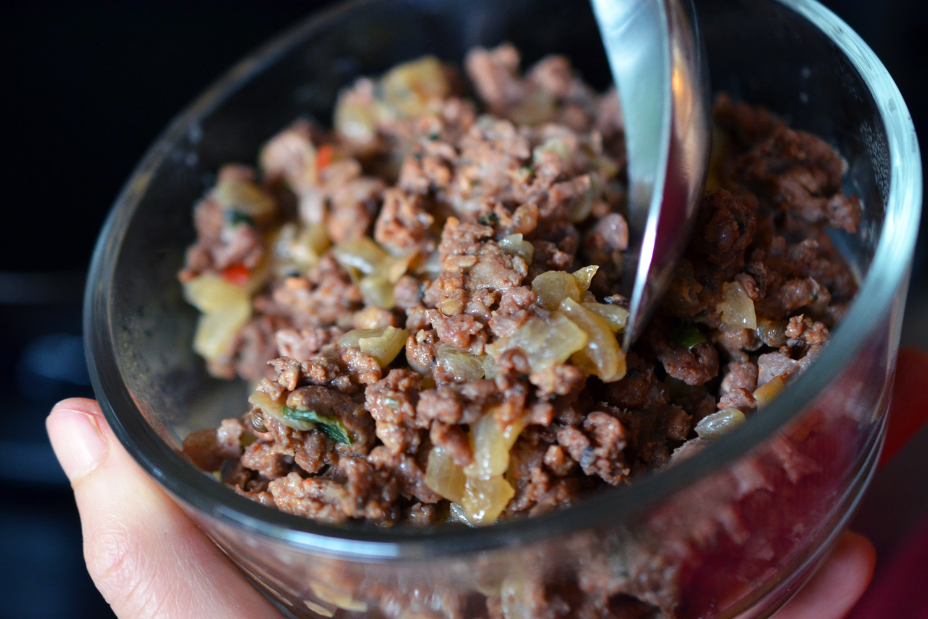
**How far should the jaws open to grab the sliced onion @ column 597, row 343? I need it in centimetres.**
0.8 cm

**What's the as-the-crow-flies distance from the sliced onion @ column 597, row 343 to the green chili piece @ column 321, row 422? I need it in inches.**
1.8 in

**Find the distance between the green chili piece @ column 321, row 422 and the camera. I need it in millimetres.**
168 mm

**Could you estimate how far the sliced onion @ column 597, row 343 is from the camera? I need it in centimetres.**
16.3 cm

